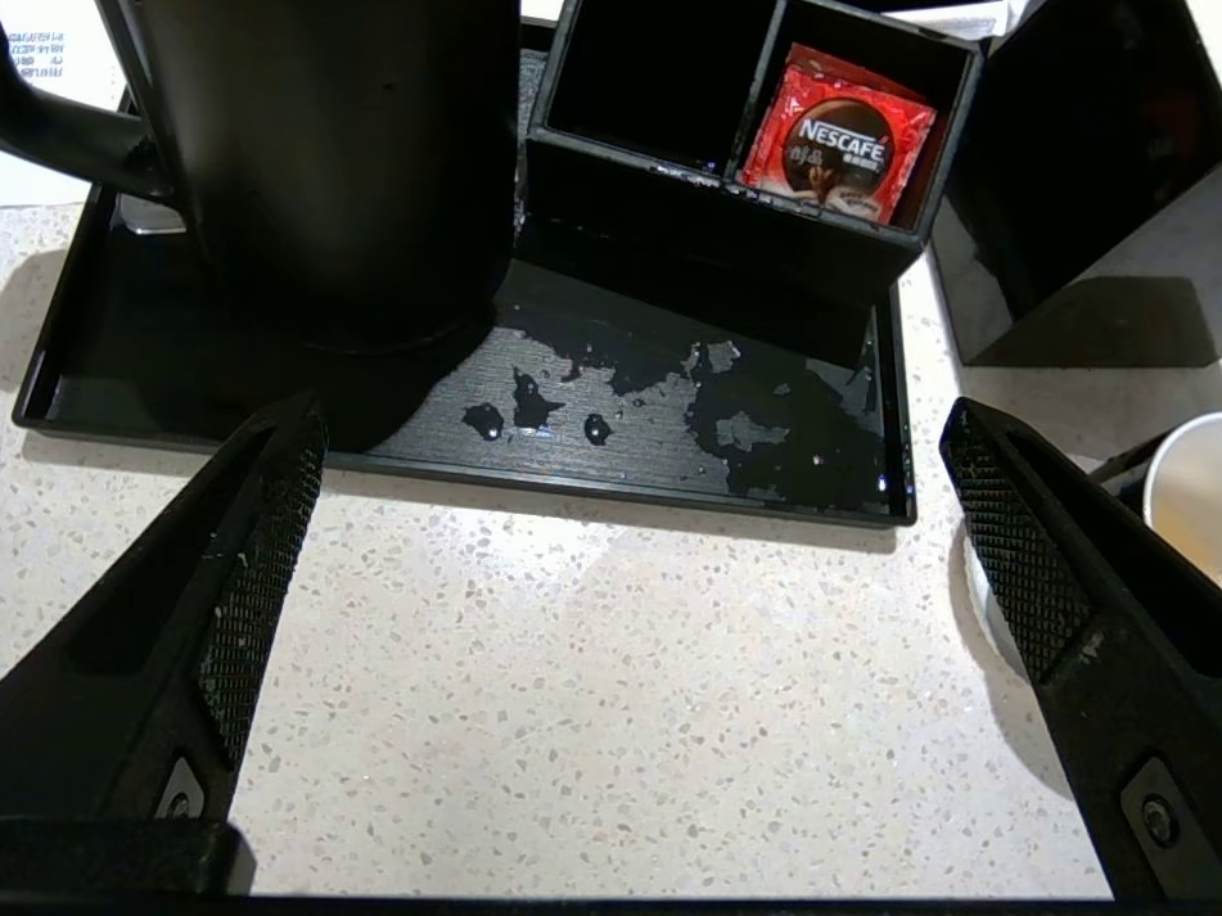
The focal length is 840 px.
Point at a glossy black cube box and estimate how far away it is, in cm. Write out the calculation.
Pixel: (666, 59)
Edge pixels: (543, 78), (937, 201)
Size in pixels = √((937 − 543)² + (201 − 78)²) = 413 px
True size ≈ 16.3 cm
Distance = focal length × true size / size in pixels = 840 × 16.3 / 413 = 33.2 cm
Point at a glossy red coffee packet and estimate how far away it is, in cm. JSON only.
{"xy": [850, 121], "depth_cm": 34.7}
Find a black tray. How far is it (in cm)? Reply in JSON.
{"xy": [757, 429], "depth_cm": 36.1}
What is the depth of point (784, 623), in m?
0.345
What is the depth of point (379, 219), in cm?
28.5
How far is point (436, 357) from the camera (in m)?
0.355
